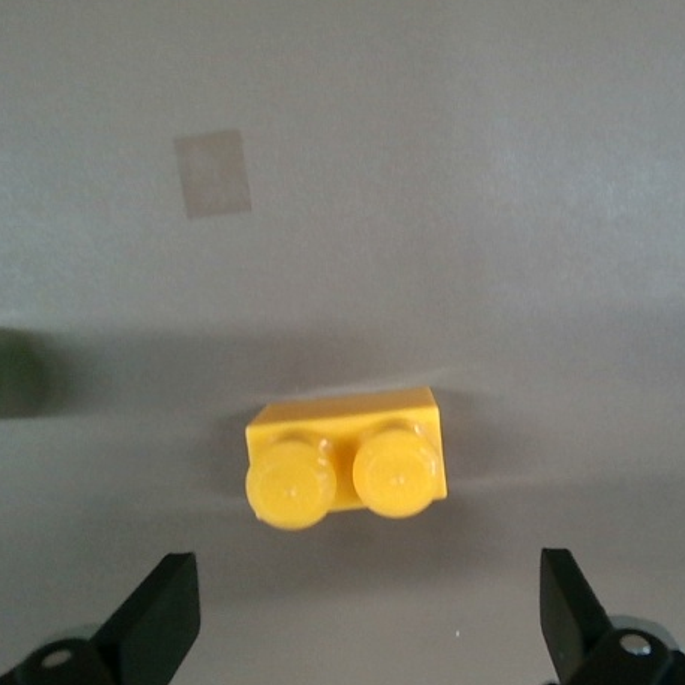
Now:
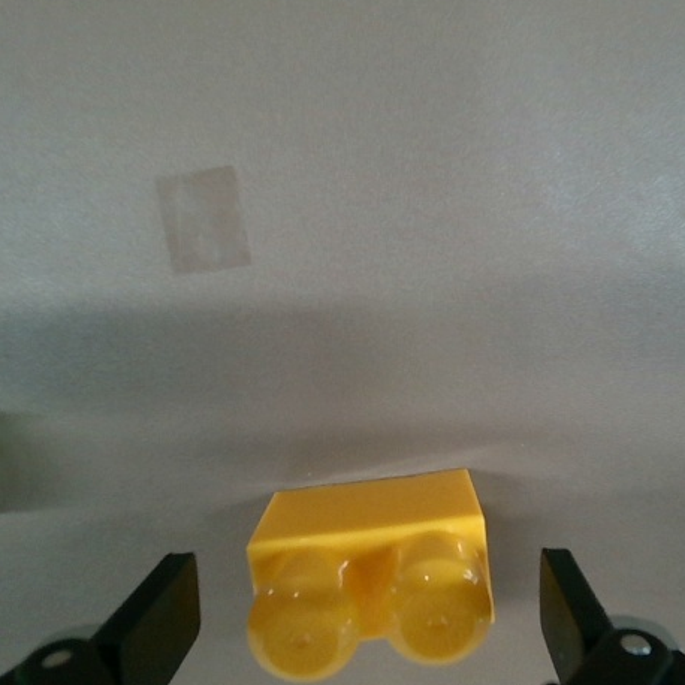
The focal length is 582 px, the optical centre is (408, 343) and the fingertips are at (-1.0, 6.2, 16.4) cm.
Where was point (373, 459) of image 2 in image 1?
[350, 377]
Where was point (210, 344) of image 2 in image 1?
[216, 277]
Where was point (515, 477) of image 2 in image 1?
[469, 394]
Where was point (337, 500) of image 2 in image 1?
[319, 404]
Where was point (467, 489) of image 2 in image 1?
[427, 396]
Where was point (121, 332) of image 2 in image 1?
[142, 265]
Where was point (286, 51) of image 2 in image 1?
[285, 37]
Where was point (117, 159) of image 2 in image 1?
[142, 121]
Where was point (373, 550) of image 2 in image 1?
[347, 433]
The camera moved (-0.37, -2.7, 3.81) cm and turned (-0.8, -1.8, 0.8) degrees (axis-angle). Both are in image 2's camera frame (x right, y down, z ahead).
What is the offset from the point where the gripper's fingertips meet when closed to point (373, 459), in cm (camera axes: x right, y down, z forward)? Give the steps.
Same point in image 1: (350, 377)
Lens distortion: small
With the camera's turn undone = (350, 377) rotated by (0.8, 1.8, -0.8) degrees = (369, 369)
Disparity in y = 369 - 459 = -90 px
Pixels from centre = 369 - 343 = 26 px
Depth = (focal length · move down - pixels from centre · move ahead) / disparity = (582 · (-2.7) - 26 · 3.81) / (-90) = (-1571.4 - 99.06) / (-90) = -1670.46 / (-90) = 18.6 cm
Right of the camera = (x - centre x) · depth / focal length = (373 - 408) · 18.6 / 582 = -1.1 cm
Down from the camera = (y - centre y) · depth / focal length = (459 - 343) · 18.6 / 582 = 3.7 cm
From the fingertips = (right, down, depth) - fingertips = (-1.1, 3.7, 18.6) - (-1.0, 6.2, 16.4) = (-0.1, -2.5, 2.2) cm
Would the fingertips close on that exact spot? no
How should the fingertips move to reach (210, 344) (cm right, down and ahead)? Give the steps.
Same point in image 1: (216, 277)
Lens distortion: small
With the camera's turn undone = (216, 277) rotated by (0.8, 1.8, -0.8) degrees = (235, 272)
Disparity in y = 272 - 344 = -72 px
Pixels from centre = 272 - 343 = -71 px
Depth = (focal length · move down - pixels from centre · move ahead) / disparity = (582 · (-2.7) - (-71) · 3.81) / (-72) = (-1571.4 - (-270.51)) / (-72) = -1300.89 / (-72) = 18.1 cm
Right of the camera = (x - centre x) · depth / focal length = (210 - 408) · 18.1 / 582 = -6.2 cm
Down from the camera = (y - centre y) · depth / focal length = (344 - 343) · 18.1 / 582 = 0.0 cm
From the fingertips = (right, down, depth) - fingertips = (-6.2, 0.0, 18.1) - (-1.0, 6.2, 16.4) = (-5.2, -6.2, 1.7) cm
Would the fingertips close on that exact spot? no
